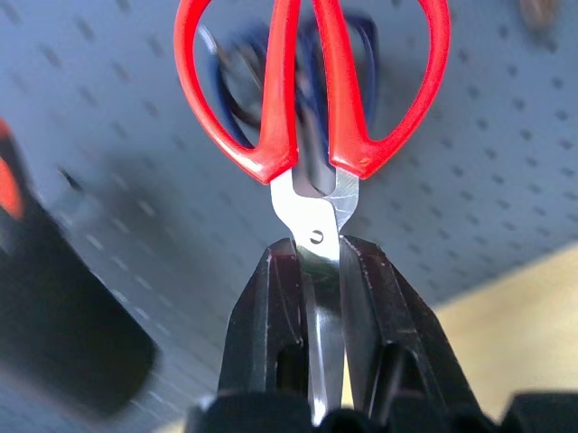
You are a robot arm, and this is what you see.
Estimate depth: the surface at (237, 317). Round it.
I'd estimate 3 inches.
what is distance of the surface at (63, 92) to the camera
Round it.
Roughly 7 inches.
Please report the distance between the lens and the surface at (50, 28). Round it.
Somewhere near 7 inches.
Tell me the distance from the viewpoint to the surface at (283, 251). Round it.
I'd say 4 inches.
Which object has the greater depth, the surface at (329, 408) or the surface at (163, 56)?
That's the surface at (163, 56).
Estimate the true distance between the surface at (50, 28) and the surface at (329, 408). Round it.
~8 inches
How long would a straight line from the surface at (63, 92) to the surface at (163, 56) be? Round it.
About 2 inches, straight-line.
